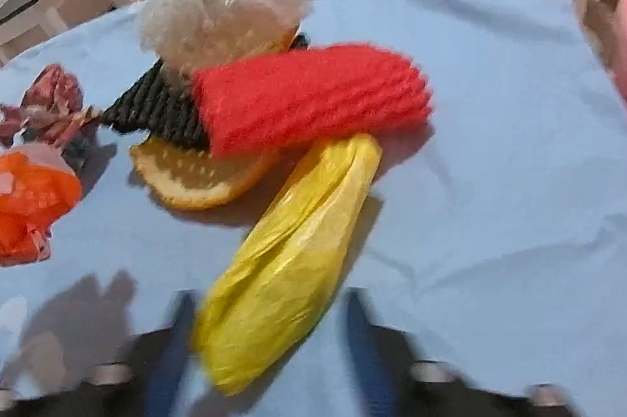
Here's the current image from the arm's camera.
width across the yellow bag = 0.036 m.
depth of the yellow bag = 0.122 m.
